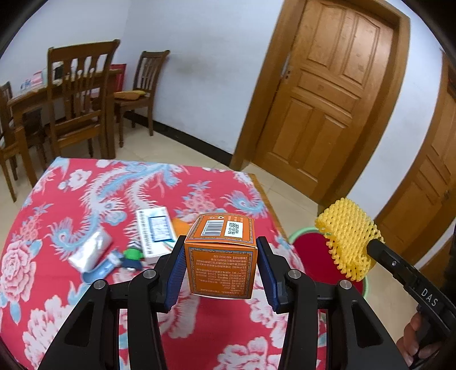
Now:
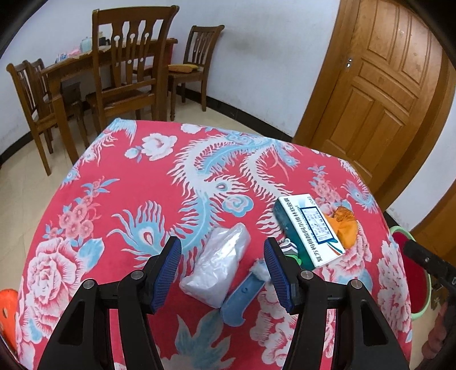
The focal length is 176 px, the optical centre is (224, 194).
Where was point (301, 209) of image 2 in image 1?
[149, 218]
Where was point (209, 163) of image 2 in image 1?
[105, 190]
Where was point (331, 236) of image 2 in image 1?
[169, 237]
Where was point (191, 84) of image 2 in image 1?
[139, 110]
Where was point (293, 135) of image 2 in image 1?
[232, 152]
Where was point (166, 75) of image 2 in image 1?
[112, 105]
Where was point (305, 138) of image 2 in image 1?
[247, 153]
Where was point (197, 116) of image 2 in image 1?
[145, 141]
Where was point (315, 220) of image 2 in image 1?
[158, 226]
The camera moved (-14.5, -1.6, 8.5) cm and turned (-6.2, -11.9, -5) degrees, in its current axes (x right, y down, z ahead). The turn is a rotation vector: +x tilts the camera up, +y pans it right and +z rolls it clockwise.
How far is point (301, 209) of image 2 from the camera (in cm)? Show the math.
In image 1: (149, 218)
Lens distortion: too large to triangulate
Depth ≈ 18.2 cm
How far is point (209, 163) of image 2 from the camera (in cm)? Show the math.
In image 1: (105, 190)
Lens distortion: too large to triangulate
Depth ≈ 24.5 cm
